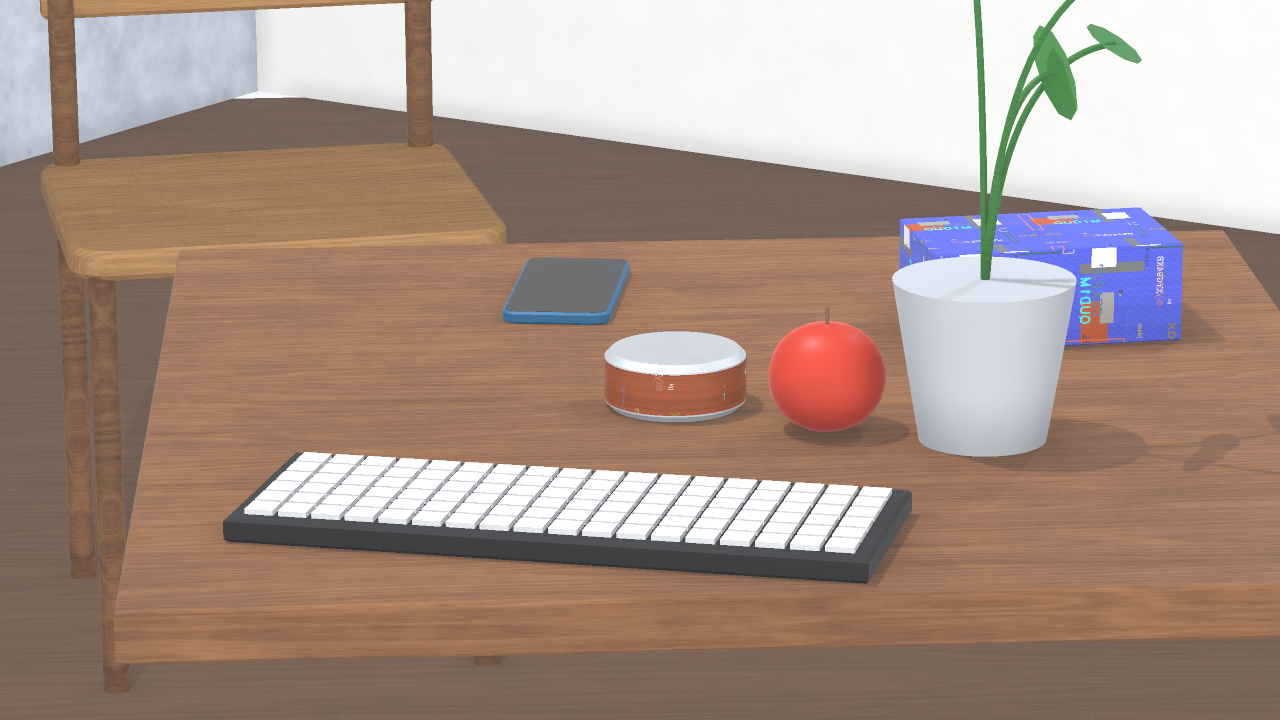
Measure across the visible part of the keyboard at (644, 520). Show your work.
Actual size ≈ 35.8 cm
Endpoints: (249, 496), (894, 536)
Size in pixels = √((894 − 249)² + (536 − 496)²) = 646 px
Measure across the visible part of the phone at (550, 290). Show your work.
Actual size ≈ 7.0 cm
Endpoints: (512, 290), (620, 292)
Size in pixels = √((620 − 512)² + (292 − 290)²) = 108 px
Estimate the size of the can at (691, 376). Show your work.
Actual size ≈ 8.4 cm
Endpoints: (604, 376), (745, 376)
Size in pixels = 745 − 604 = 141 px
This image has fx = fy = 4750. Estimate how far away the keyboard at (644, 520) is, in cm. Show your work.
Depth = focal length × actual size ÷ size in pixels = 4750 × 35.8 ÷ 646 = 263.2 cm
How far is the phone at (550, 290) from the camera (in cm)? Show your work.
Depth = focal length × actual size ÷ size in pixels = 4750 × 7.0 ÷ 108 = 307.9 cm
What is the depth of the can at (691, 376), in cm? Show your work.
Depth = focal length × actual size ÷ size in pixels = 4750 × 8.4 ÷ 141 = 283.0 cm
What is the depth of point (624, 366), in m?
2.813
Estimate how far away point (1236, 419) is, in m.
2.810
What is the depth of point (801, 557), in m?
2.518
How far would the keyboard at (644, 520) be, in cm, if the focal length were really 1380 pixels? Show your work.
Depth = focal length × actual size ÷ size in pixels = 1380 × 35.8 ÷ 646 = 76.5 cm
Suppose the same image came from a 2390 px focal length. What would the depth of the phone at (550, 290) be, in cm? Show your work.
Depth = focal length × actual size ÷ size in pixels = 2390 × 7.0 ÷ 108 = 154.9 cm
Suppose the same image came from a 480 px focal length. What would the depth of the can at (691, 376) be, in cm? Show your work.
Depth = focal length × actual size ÷ size in pixels = 480 × 8.4 ÷ 141 = 28.6 cm
